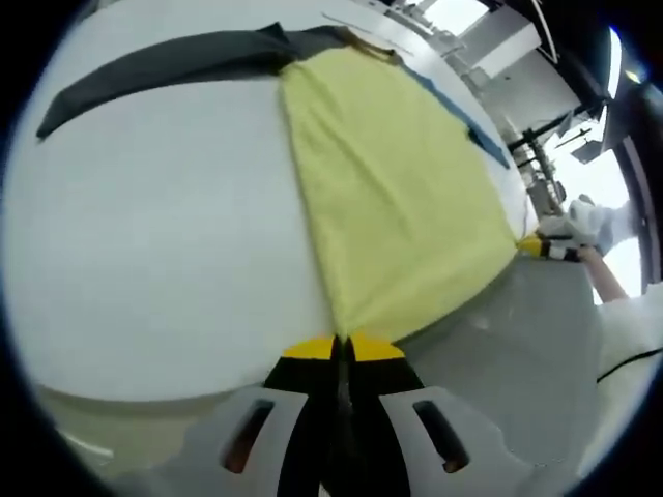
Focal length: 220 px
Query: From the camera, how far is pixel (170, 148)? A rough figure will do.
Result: 10 cm
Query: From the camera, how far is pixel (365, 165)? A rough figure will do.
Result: 17 cm
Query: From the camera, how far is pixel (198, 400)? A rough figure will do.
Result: 7 cm
